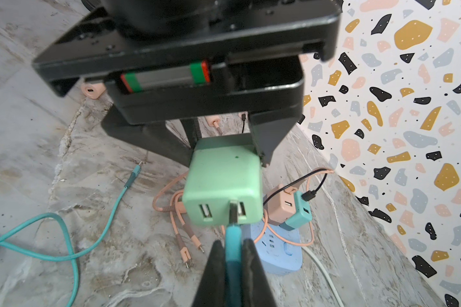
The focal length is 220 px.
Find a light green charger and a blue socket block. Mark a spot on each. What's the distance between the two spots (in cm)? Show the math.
Light green charger: pixel (224, 171), depth: about 11.7 cm
Blue socket block: pixel (279, 254), depth: about 30.7 cm
Offset in the image plane: about 16.0 cm
Depth offset = 30.7 - 11.7 = 19.0 cm
Straight-line distance = sqrt(offset in the image plane^2 + depth offset^2) = sqrt(16.0^2 + 19.0^2) = 24.8 cm
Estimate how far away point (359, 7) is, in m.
0.537
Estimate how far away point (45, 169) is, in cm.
23.8
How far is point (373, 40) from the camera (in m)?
0.538
